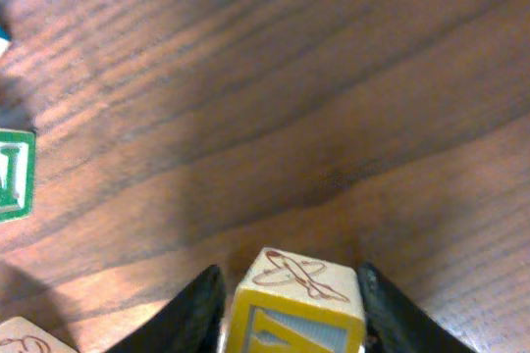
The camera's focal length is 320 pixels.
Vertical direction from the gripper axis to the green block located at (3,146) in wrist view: Up.
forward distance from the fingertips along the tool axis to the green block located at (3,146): 2.2 cm.
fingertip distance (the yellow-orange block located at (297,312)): 2.4 cm.
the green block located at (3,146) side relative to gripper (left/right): Left.
